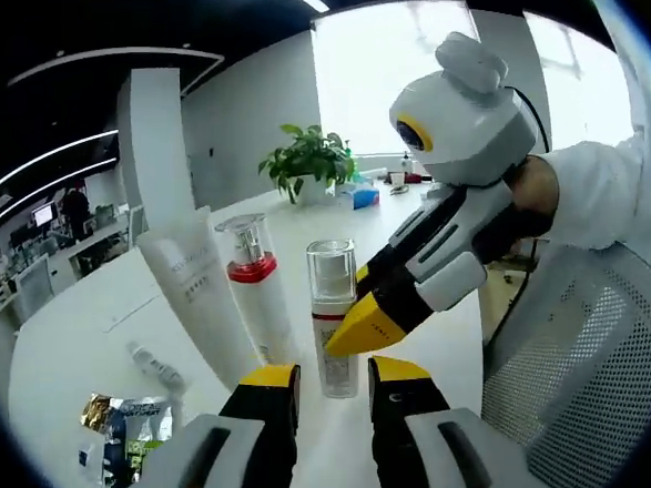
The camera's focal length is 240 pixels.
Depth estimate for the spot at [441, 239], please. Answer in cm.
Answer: 10.7 cm.
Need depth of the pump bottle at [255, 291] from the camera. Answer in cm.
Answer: 18.2 cm.
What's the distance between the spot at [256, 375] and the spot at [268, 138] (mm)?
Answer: 2905 mm.
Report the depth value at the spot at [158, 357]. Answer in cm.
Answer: 24.1 cm.
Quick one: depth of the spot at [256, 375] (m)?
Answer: 0.089 m.
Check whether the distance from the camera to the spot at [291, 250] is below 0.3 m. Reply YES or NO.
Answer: NO.
